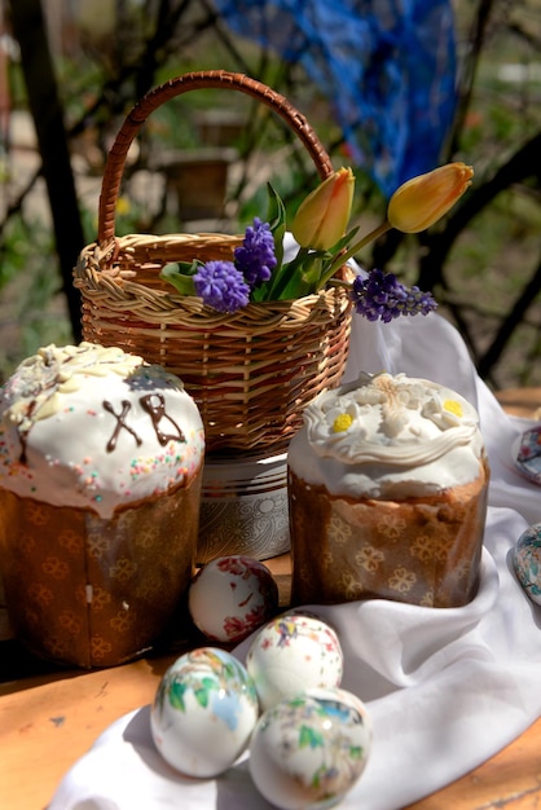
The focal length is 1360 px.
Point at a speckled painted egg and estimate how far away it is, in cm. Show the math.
Location: (203, 712)
Endpoints: (190, 775), (216, 648)
Size in the image = √((216 - 190)² + (775 - 648)²) = 130 px
Real size ≈ 5.7 cm
Distance = focal length · real size / size in the image = 1360 · 5.7 / 130 = 59.6 cm
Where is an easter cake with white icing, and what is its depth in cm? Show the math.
Location: (388, 494)
Endpoints: (378, 595), (396, 375)
Size in the image = √((396 - 378)² + (595 - 375)²) = 221 px
Real size ≈ 10.7 cm
Distance = focal length · real size / size in the image = 1360 · 10.7 / 221 = 65.8 cm
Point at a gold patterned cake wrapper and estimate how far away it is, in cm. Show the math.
Location: (387, 546)
Endpoints: (291, 549), (480, 544)
Size in the image = √((480 - 291)² + (549 - 544)²) = 189 px
Real size ≈ 9.2 cm
Distance = focal length · real size / size in the image = 1360 · 9.2 / 189 = 66.2 cm
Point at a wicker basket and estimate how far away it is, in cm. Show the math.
Location: (201, 338)
Endpoints: (126, 120), (281, 447)
Size in the image = √((281 - 126)² + (447 - 120)²) = 362 px
Real size ≈ 19.2 cm
Distance = focal length · real size / size in the image = 1360 · 19.2 / 362 = 72.1 cm
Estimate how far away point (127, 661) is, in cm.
69.2
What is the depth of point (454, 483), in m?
0.652
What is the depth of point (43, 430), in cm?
64.0
